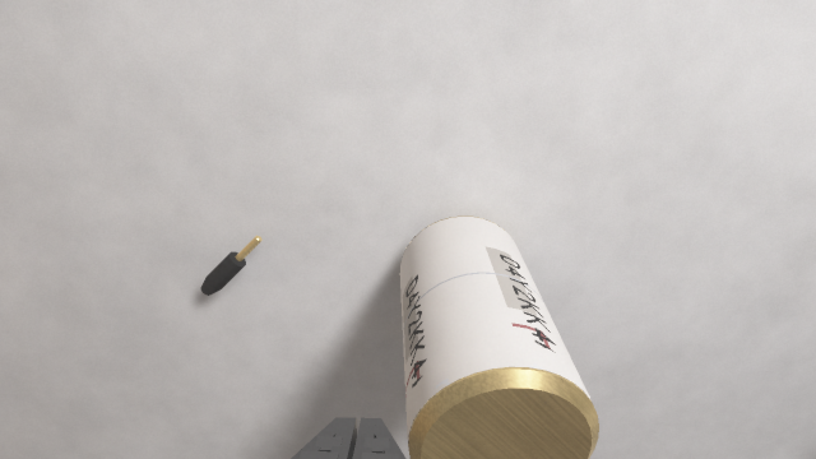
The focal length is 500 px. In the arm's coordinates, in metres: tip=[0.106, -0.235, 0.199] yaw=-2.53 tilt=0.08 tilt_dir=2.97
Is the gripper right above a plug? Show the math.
Plug: pixel (228, 268)
Going straight down, the gripper lands at: (375, 159)
Offset right in the image ~ -0.077 m
Offset up in the image ~ -0.056 m
Image right, in the arm's axes = (cos(yaw), sin(yaw)) = (cos(-2.53), sin(-2.53)) = (-0.819, -0.574)
Image up, in the arm's axes = (-sin(yaw), cos(yaw)) = (0.574, -0.819)
Move = offset right * image right + offset up * image up = -0.077 * (-0.819, -0.574) + (-0.056) * (0.574, -0.819) = (0.031, 0.090) m
Target = tip + move = (0.106, -0.235) + (0.031, 0.090) = (0.137, -0.145) m
Distance to move = sqrt(0.031**2 + 0.090**2) = 0.095 m
Lined up (within 0.02 m)? 0.095 >= 0.02, so no
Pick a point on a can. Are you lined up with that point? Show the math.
Can: pixel (485, 353)
Going straight down, the gripper lands at: (375, 159)
Offset right in the image ~ 0.038 m
Offset up in the image ~ -0.031 m
Image right, in the arm's axes = (cos(yaw), sin(yaw)) = (cos(-2.53), sin(-2.53)) = (-0.819, -0.574)
Image up, in the arm's axes = (-sin(yaw), cos(yaw)) = (0.574, -0.819)
Move = offset right * image right + offset up * image up = 0.038 * (-0.819, -0.574) + (-0.031) * (0.574, -0.819) = (-0.049, 0.004) m
Target = tip + move = (0.106, -0.235) + (-0.049, 0.004) = (0.057, -0.231) m
Distance to move = sqrt((-0.049)**2 + 0.004**2) = 0.049 m
Lined up (within 0.02 m)? 0.049 >= 0.02, so no
